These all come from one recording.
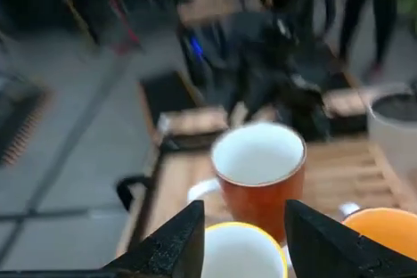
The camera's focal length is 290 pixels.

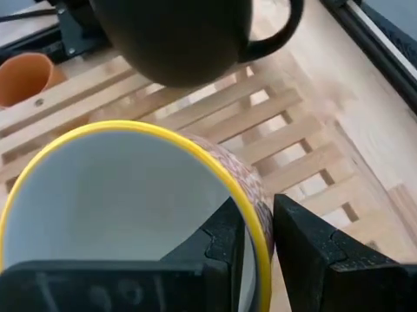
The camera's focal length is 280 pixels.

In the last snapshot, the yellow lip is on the left.
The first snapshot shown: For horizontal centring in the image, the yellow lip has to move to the left.
